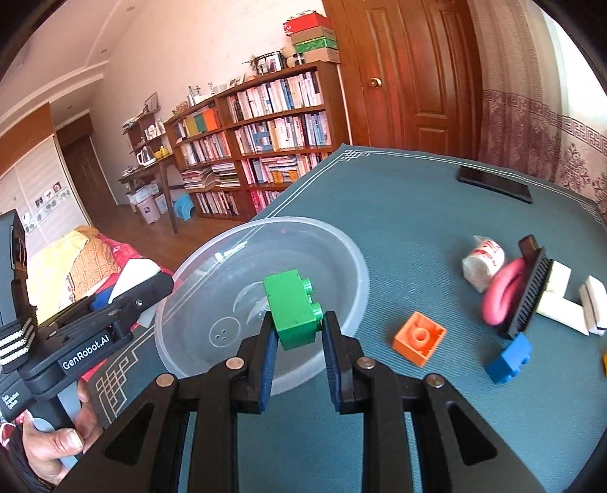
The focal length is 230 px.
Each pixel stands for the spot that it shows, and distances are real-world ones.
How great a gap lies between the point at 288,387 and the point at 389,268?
0.542 ft

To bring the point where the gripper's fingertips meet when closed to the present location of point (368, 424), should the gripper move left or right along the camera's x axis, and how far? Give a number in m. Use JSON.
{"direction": "right", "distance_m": 0.018}

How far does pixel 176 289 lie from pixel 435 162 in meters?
0.55

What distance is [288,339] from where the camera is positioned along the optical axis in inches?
4.14

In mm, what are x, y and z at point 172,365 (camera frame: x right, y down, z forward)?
(-108, 90, 163)

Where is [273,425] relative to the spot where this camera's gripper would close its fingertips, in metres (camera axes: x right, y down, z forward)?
(-0.021, 0.092, 0.018)

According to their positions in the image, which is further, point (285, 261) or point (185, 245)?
point (185, 245)

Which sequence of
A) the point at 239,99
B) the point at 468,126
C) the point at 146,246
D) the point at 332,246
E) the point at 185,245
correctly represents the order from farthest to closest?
the point at 146,246 > the point at 185,245 > the point at 239,99 > the point at 468,126 > the point at 332,246

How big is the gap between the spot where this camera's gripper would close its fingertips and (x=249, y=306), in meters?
0.13

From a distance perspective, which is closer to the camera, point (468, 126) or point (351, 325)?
point (351, 325)

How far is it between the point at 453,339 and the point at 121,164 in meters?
4.32

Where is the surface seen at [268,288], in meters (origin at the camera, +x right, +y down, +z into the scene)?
(-0.016, 0.015, 0.116)

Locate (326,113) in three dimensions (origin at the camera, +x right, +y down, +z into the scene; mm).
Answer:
(147, -787, 1073)

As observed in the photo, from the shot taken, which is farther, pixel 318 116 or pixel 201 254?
pixel 318 116

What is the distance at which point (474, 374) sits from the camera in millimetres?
133

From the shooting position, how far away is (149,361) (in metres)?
0.20

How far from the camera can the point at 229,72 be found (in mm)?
1261

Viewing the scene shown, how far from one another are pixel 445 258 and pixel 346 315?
150mm

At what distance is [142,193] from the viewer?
7.840 ft

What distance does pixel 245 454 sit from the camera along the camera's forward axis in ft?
0.43

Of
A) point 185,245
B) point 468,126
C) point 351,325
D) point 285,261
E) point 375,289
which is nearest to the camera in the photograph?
point 351,325

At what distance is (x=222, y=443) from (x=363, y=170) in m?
0.49

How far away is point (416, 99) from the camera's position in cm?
92.7

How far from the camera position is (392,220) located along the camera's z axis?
0.996 ft

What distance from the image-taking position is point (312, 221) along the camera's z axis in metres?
0.28

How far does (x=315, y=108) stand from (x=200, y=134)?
106.1 centimetres

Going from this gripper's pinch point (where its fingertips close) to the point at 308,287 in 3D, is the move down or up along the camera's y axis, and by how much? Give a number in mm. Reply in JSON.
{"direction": "up", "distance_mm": 22}
